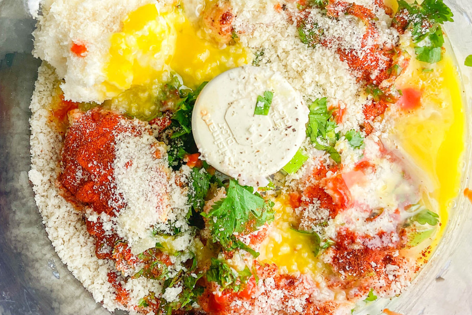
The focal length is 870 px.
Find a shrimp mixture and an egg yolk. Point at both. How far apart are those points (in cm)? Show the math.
Shrimp mixture: pixel (210, 214), depth ≈ 31.2 cm
Egg yolk: pixel (161, 56), depth ≈ 31.9 cm
Gap in the image plane ≈ 5.9 cm
Depth gap = 31.9 - 31.2 = 0.7 cm
Total distance = √(gap in the image plane² + depth gap²) = √(5.9² + 0.7²) = 5.9 cm
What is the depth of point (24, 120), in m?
0.334
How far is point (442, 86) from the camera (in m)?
0.332
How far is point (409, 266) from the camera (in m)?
0.326
